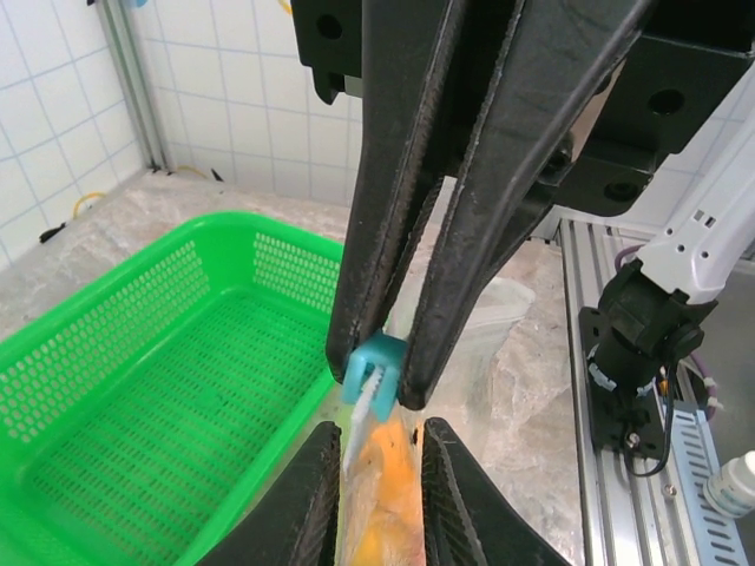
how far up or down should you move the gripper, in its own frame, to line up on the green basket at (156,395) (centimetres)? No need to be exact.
Down: 24 centimetres

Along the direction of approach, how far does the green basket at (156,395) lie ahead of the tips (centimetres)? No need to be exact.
About 29 centimetres

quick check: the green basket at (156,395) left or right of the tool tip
Left

